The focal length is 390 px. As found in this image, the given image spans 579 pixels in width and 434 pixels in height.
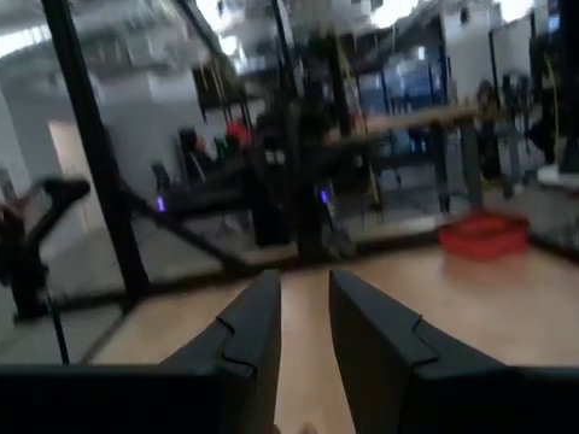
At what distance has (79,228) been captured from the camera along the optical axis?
4.754 meters

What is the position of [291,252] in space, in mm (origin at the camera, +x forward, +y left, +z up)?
(834, -3, -76)

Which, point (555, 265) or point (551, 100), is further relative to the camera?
point (551, 100)

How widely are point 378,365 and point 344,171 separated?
0.517 m

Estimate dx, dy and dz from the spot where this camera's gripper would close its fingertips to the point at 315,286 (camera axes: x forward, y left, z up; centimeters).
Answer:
(57.5, -4.0, -10.1)

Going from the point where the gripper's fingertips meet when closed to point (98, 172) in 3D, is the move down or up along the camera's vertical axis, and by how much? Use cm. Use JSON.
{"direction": "up", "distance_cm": 10.3}

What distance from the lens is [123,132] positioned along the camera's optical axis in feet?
15.248

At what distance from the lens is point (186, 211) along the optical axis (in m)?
1.188

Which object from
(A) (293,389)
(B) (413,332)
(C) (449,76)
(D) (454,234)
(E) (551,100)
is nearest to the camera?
(B) (413,332)

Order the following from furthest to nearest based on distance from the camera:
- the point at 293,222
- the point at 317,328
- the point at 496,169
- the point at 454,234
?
the point at 496,169 > the point at 293,222 > the point at 454,234 > the point at 317,328

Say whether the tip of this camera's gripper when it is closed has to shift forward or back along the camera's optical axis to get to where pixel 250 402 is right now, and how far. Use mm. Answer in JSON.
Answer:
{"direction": "back", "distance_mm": 55}

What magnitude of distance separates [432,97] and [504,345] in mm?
4990

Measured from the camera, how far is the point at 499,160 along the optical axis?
4484 millimetres

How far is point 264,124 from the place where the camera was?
2.104 feet

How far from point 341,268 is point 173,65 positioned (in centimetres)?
448.8

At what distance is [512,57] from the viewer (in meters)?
4.771

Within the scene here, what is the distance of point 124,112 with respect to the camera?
4.603 m

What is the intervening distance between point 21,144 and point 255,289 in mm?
5104

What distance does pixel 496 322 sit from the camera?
1.545ft

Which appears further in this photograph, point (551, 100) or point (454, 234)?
point (551, 100)

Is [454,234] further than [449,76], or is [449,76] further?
[449,76]

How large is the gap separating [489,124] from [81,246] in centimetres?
500.7

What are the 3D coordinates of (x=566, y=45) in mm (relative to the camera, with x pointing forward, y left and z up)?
(1602, -1090, 679)

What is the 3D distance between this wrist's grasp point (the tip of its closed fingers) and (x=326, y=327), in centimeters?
45.1

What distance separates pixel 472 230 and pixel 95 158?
717 millimetres

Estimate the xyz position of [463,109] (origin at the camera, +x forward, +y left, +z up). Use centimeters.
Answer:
(273.4, -118.2, 73.5)

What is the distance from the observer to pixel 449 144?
10.763ft
